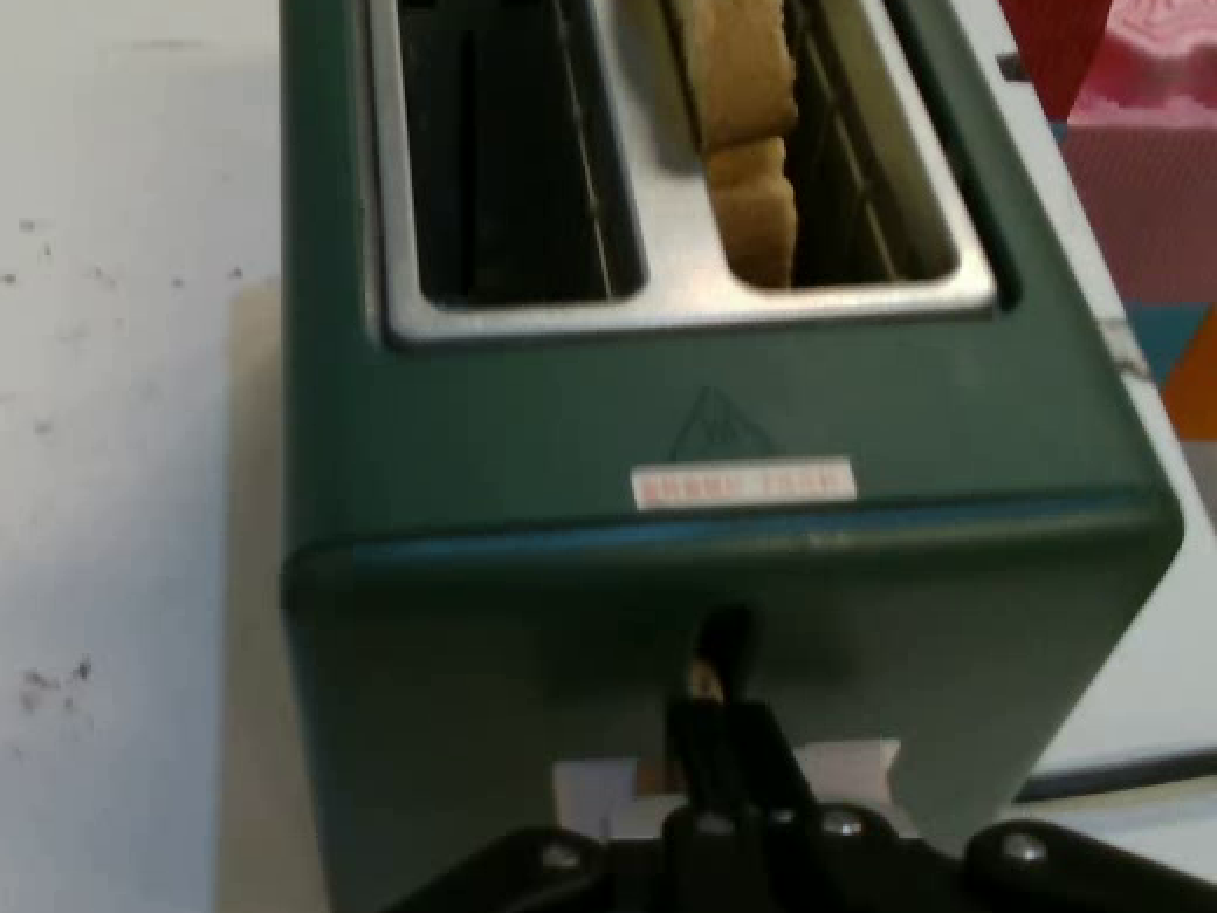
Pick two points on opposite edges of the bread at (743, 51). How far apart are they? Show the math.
Actual size ≈ 1.7 cm
Edges: (683, 64), (784, 43)
Apparent size = sqrt((784 - 683)^2 + (64 - 43)^2) = 103 px
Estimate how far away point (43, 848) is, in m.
0.329
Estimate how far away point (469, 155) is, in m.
0.335
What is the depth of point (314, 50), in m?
0.247
